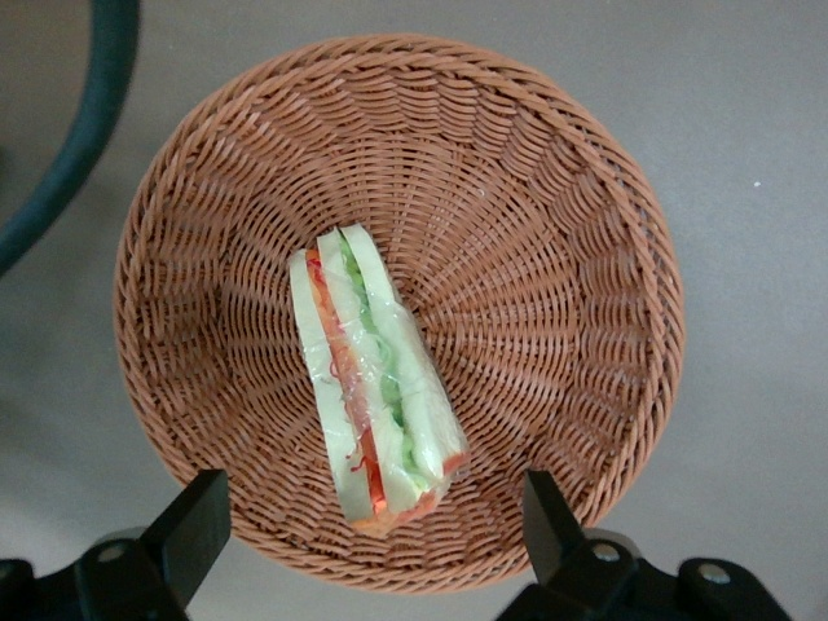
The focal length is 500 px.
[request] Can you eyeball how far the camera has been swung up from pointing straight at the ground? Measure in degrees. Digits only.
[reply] 13
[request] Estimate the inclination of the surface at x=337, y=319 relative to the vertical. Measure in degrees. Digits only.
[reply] 51
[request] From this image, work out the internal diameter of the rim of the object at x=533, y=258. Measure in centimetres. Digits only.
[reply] 27.4
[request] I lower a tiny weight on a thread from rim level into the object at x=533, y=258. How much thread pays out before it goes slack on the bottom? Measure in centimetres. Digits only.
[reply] 4.2
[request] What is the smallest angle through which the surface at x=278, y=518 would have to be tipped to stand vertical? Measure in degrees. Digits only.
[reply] 33
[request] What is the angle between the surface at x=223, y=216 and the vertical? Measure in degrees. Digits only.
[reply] 28
